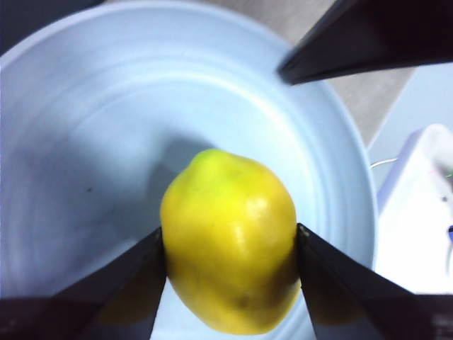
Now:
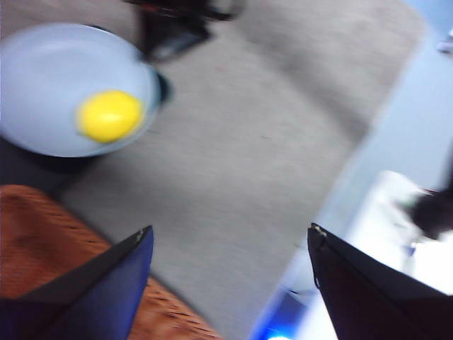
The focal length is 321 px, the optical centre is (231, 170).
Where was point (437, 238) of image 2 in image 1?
out of view
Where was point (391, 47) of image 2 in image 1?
out of view
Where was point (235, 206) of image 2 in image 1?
hidden
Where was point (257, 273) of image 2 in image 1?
hidden
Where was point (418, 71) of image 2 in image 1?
out of view
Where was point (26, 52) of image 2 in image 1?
out of view
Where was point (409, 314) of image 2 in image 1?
on the gripper
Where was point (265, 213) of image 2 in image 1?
hidden
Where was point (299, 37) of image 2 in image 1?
out of view
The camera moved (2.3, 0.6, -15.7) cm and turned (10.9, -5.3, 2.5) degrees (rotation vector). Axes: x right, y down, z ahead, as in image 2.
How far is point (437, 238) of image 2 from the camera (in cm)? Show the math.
Same point in image 1: out of view, so can't triangulate
Depth by eye ≈ 45.3 cm
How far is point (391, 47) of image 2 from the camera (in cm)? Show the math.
Same point in image 1: out of view, so can't triangulate
Depth by eye ≈ 64.1 cm
